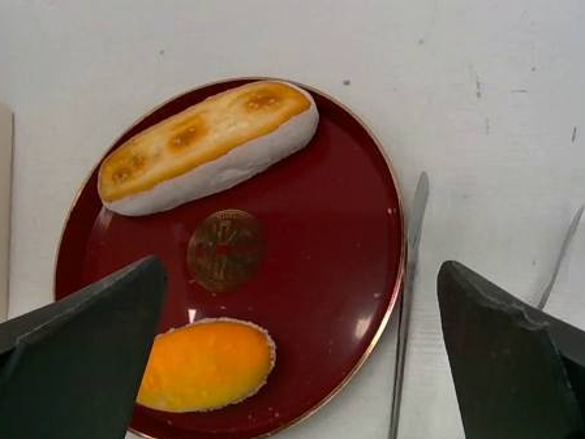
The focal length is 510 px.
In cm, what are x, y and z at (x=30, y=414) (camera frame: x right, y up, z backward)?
(-4.3, -3.2, -8.6)

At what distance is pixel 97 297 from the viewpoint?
11.3 centimetres

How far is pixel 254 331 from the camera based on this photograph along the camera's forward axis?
1.140 ft

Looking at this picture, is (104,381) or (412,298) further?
(412,298)

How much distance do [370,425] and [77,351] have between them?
289 millimetres

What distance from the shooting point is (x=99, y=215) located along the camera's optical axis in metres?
0.477

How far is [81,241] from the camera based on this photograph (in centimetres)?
46.8

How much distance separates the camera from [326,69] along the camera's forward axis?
458 millimetres

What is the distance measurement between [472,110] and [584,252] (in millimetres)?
138

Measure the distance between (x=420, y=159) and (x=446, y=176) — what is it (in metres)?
0.025

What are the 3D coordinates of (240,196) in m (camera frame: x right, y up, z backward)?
(-0.044, 0.020, -0.439)

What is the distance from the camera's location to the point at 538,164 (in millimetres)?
369

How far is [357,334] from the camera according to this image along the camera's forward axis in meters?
0.367

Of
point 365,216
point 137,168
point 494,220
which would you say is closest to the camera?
point 494,220

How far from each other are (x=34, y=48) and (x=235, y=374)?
473 millimetres

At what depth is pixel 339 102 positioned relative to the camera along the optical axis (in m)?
0.409

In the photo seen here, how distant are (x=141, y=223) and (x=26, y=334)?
0.384 meters

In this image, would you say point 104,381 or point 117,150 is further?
point 117,150

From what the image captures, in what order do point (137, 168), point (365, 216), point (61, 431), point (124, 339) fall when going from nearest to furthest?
point (61, 431) → point (124, 339) → point (365, 216) → point (137, 168)

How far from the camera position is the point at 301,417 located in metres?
0.341

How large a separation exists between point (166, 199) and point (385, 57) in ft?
0.739

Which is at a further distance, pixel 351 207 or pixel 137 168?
pixel 137 168

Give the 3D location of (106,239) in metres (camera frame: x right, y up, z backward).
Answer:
(-0.168, -0.018, -0.472)
